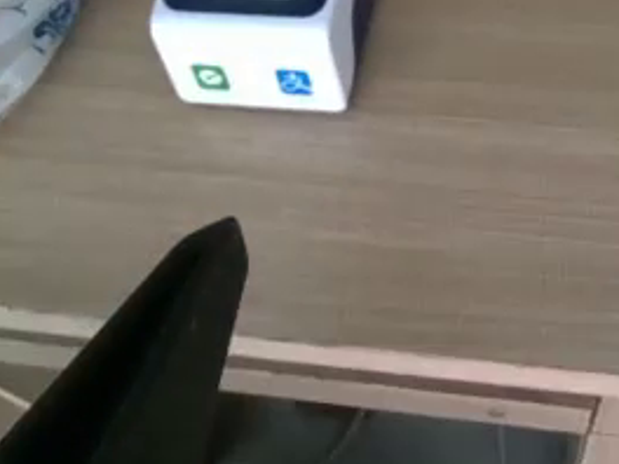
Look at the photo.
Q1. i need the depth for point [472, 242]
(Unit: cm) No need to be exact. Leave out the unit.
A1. 38

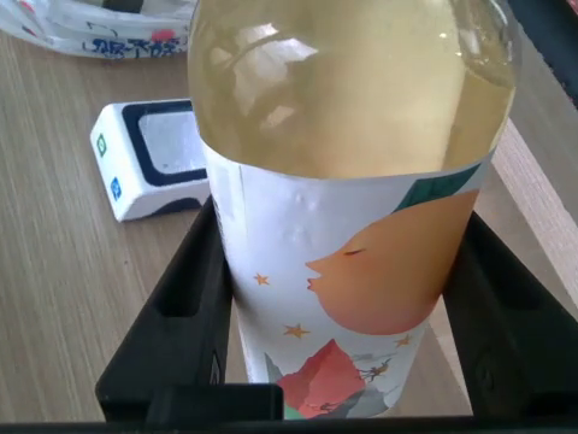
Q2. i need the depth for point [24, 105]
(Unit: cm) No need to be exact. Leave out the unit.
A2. 36

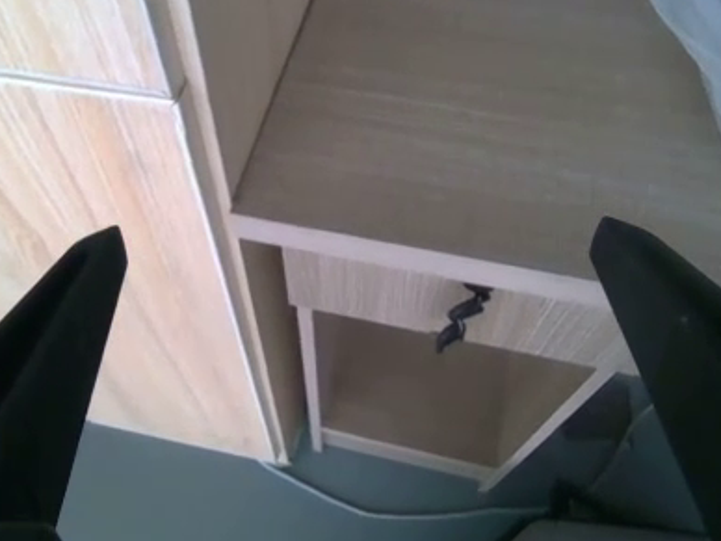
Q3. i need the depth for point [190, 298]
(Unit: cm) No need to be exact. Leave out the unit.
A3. 48

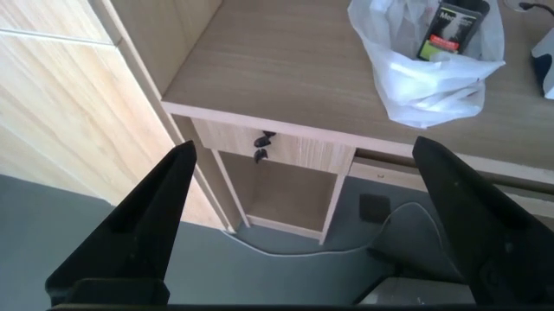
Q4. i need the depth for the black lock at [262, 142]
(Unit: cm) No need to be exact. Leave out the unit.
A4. 45

